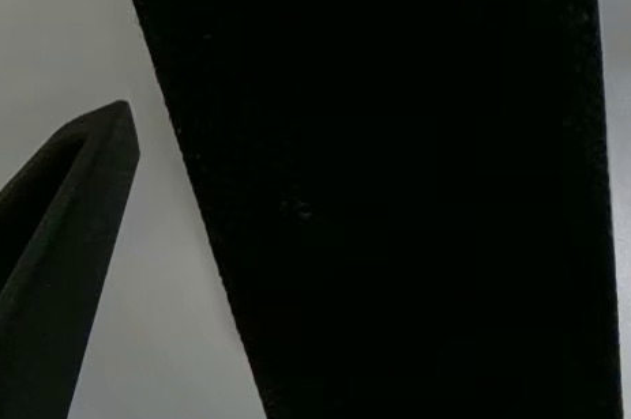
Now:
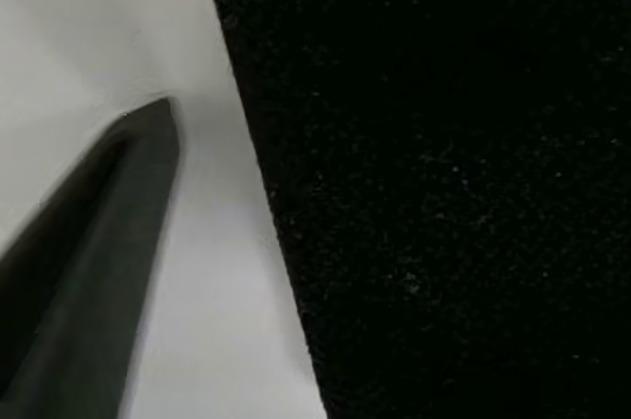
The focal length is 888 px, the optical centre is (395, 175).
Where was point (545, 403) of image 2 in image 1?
[436, 323]
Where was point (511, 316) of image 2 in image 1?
[395, 237]
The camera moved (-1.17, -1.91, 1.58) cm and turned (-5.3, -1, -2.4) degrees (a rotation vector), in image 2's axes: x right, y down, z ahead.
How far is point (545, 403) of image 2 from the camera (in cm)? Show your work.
Same point in image 1: (436, 323)
Lens distortion: small
Without the rotation = (436, 323) rotated by (5.3, 1, 2.4) degrees = (447, 242)
Disparity in y = 242 - 403 = -161 px
Pixels from centre = 242 - 175 = 67 px
Depth = (focal length * move down - pixels from centre * move ahead) / disparity = (888 * (-1.91) - 67 * 1.58) / (-161) = (-1696.08 - 105.86) / (-161) = -1801.94 / (-161) = 11.2 cm
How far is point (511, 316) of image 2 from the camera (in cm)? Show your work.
Same point in image 1: (395, 237)
Lens distortion: small
Without the rotation = (395, 237) rotated by (5.3, 1, 2.4) degrees = (410, 155)
Disparity in y = 155 - 316 = -161 px
Pixels from centre = 155 - 175 = -20 px
Depth = (focal length * move down - pixels from centre * move ahead) / disparity = (888 * (-1.91) - (-20) * 1.58) / (-161) = (-1696.08 - (-31.6)) / (-161) = -1664.48 / (-161) = 10.3 cm
